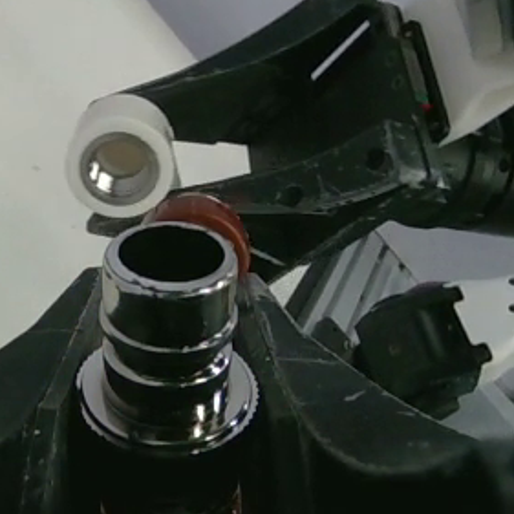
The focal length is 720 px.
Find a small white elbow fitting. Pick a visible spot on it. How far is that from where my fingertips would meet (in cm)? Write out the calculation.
Where the fingertips would meet: pixel (169, 292), depth ≈ 14.9 cm
Small white elbow fitting: pixel (121, 158), depth ≈ 25.4 cm
Ahead = object depth - fingertip depth = 25.4 - 14.9 = 10.5 cm
Right of the fingertips ≈ -1.6 cm
Down from the fingertips ≈ -3.4 cm
Total distance = √(ahead² + right² + down²) = √(10.5² + (-1.6)² + (-3.4)²) = 11.2 cm
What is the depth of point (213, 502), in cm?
9.9
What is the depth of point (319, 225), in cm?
26.5
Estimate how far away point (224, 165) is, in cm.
72.3
